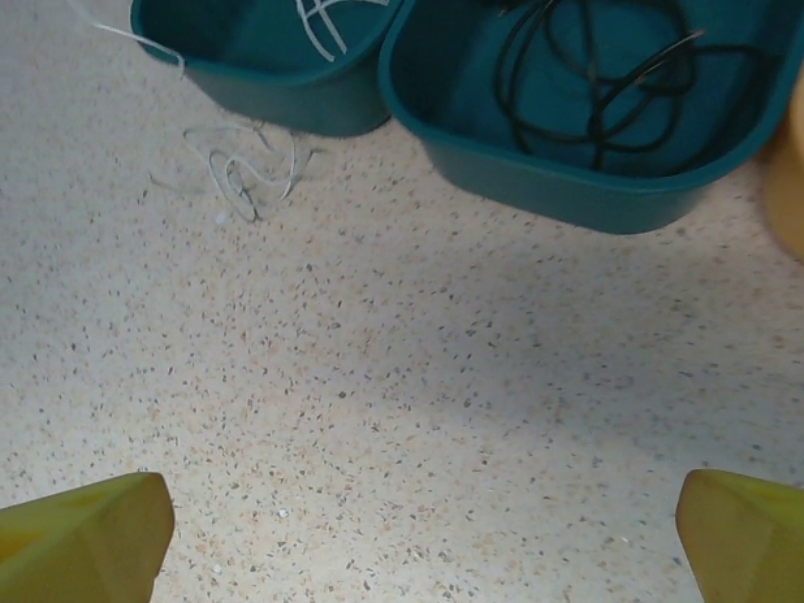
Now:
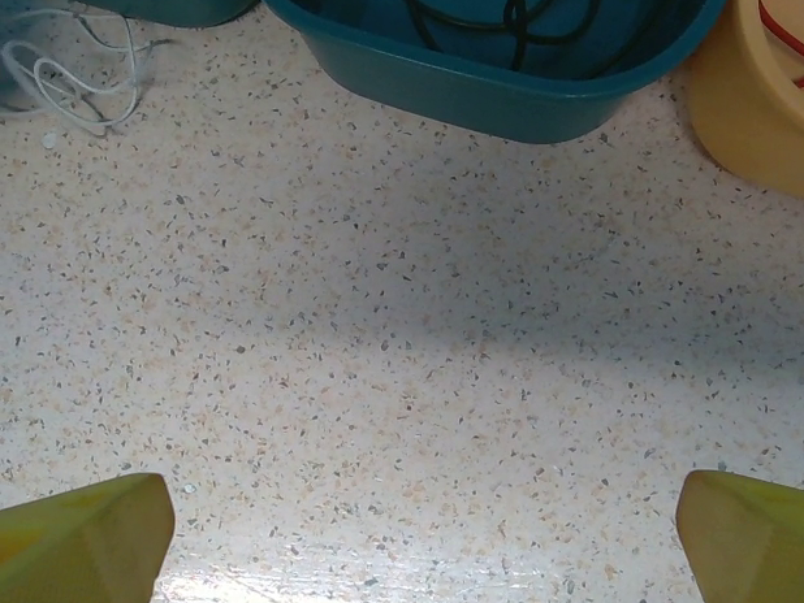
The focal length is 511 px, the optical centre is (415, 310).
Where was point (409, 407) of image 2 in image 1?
[484, 461]
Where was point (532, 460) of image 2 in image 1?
[601, 528]
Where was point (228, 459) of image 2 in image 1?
[319, 490]
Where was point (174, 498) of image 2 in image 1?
[269, 520]
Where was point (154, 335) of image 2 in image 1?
[273, 376]
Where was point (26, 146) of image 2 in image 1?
[203, 222]
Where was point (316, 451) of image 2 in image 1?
[397, 493]
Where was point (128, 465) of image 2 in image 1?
[236, 485]
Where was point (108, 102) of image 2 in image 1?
[266, 191]
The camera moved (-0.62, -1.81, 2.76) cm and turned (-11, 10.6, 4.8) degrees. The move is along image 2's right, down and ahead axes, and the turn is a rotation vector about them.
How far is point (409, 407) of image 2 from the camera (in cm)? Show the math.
In image 1: (484, 461)
Lens distortion: small
With the camera's turn undone = (484, 461) rotated by (11, -10.6, -4.8) degrees = (396, 356)
Parallax in y = 356 - 407 = -51 px
Pixels from centre = 356 - 310 = 46 px
Depth = (focal length * move down - pixels from centre * move ahead) / parallax = (511 * (-1.81) - 46 * 2.76) / (-51) = (-924.91 - 126.96) / (-51) = -1051.87 / (-51) = 20.6 cm
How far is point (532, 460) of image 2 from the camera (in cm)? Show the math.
In image 1: (601, 528)
Lens distortion: small
With the camera's turn undone = (601, 528) rotated by (11, -10.6, -4.8) degrees = (504, 401)
Parallax in y = 401 - 460 = -59 px
Pixels from centre = 401 - 310 = 91 px
Depth = (focal length * move down - pixels from centre * move ahead) / parallax = (511 * (-1.81) - 91 * 2.76) / (-59) = (-924.91 - 251.16) / (-59) = -1176.07 / (-59) = 19.9 cm
